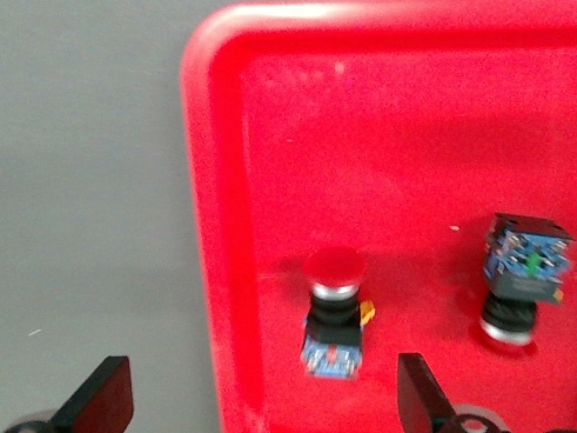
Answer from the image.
[request] Compute the distance along the gripper's forward axis from the finger tips to the red tray at (370, 125). I need it in inches. A rough figure will do. Spell it out.
[reply] Four inches.
[request] Verify: TCP axis passes within 0.64 inches of the red button at (334, 266). Answer yes or no.
[reply] No.
[request] Left/right offset of the red tray at (370, 125) with respect to the end effector? I need it in inches. A rough figure will do. Spell it out.
[reply] Right by two inches.
